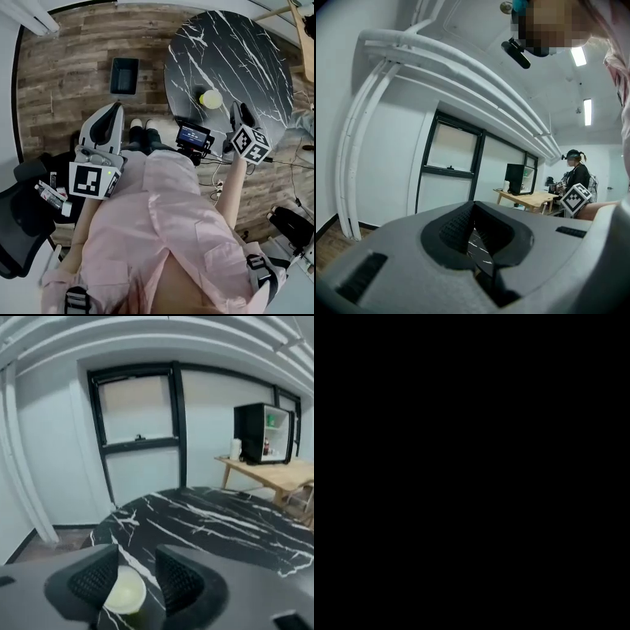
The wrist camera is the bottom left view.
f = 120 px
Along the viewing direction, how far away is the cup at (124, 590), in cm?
14.0 centimetres

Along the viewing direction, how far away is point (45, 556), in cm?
77.9 centimetres

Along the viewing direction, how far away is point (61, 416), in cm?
85.6 centimetres

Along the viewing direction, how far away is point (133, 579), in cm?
15.2 centimetres

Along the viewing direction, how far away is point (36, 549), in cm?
81.6 centimetres

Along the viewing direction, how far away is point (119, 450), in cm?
129.9 centimetres

